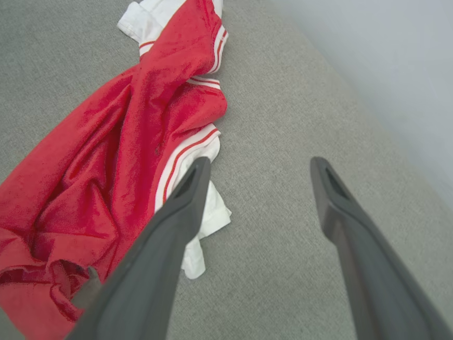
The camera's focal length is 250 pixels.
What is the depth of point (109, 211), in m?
0.23
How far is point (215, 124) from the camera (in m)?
0.30
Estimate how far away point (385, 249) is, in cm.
6.7
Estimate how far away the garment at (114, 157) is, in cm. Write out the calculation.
Real size ≈ 10.3 cm
Opposite edges: (63, 120), (156, 188)
Size in pixels = sqrt((156 - 63)^2 + (188 - 120)^2) = 115 px
Depth = focal length * real size / size in pixels = 250 * 10.3 / 115 = 22.4 cm
